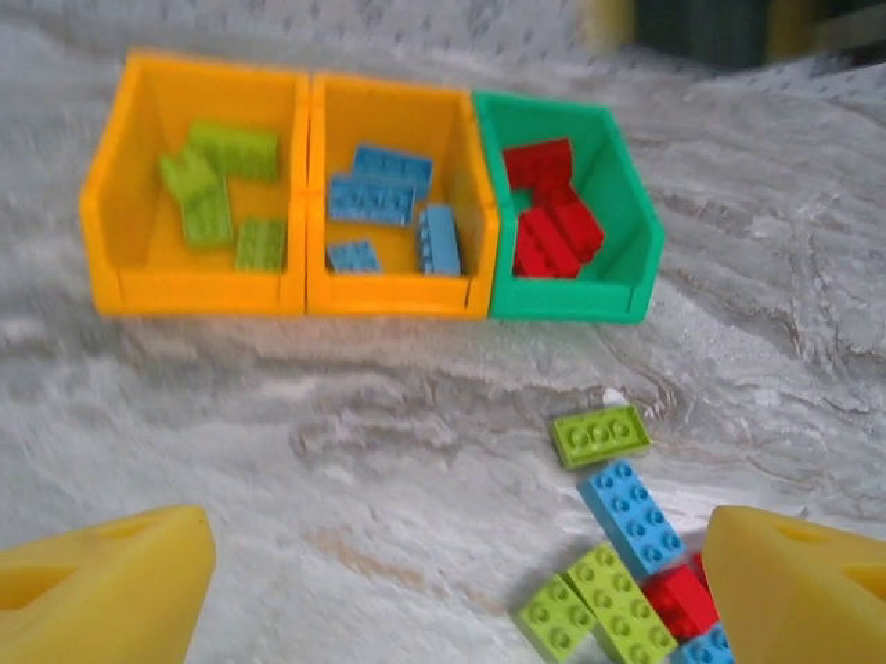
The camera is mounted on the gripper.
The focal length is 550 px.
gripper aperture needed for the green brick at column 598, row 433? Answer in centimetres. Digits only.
3.3
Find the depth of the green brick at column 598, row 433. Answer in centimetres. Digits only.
36.7
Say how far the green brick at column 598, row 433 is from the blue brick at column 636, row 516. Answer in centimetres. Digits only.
5.9
